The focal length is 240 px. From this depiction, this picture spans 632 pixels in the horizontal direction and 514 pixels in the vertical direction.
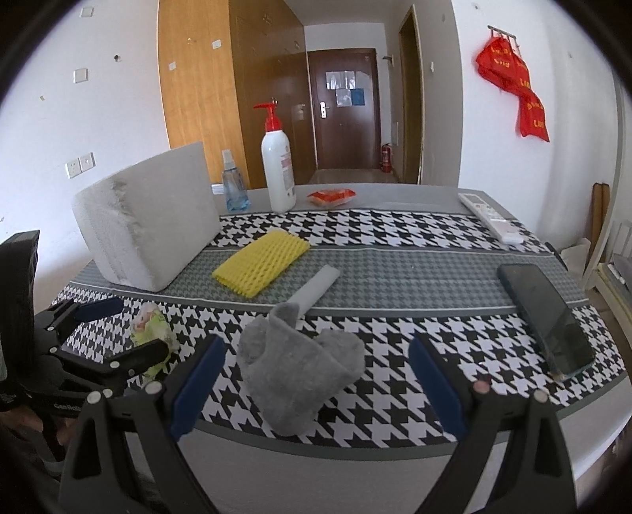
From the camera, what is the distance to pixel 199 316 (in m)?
0.230

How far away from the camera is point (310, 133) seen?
3.162 metres

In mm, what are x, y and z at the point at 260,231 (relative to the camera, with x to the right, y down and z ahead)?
(-88, -60, 376)

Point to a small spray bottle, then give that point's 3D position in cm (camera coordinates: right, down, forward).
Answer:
(234, 189), at (-16.1, -15.7, 44.2)

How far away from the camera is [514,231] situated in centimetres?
28.6

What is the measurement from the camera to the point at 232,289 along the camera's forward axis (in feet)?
0.835

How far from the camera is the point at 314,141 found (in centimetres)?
347.8

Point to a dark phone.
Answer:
(544, 316)

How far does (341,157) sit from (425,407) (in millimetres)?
3926

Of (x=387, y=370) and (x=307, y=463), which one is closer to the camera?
(x=307, y=463)

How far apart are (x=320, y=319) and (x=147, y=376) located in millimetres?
174

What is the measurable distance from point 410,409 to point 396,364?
3.9cm

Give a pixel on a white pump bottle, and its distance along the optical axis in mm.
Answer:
(277, 173), 383 mm

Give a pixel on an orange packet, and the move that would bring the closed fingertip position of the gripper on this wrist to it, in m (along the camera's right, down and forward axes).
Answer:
[331, 196], offset (0.026, -0.164, 0.283)

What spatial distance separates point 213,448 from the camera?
0.121m

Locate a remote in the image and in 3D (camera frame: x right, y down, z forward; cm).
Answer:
(489, 217), at (29.1, -8.7, 32.2)

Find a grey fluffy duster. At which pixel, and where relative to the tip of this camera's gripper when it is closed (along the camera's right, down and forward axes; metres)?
[296, 367], offset (-0.011, 0.015, -0.010)

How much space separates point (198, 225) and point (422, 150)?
2011 millimetres

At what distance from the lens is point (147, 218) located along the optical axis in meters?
0.229

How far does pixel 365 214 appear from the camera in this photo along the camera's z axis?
1.276 ft

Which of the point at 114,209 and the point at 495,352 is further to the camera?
the point at 114,209

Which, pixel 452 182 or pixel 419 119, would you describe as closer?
pixel 452 182

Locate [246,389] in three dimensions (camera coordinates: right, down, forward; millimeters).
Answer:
(-53, 91, 162)
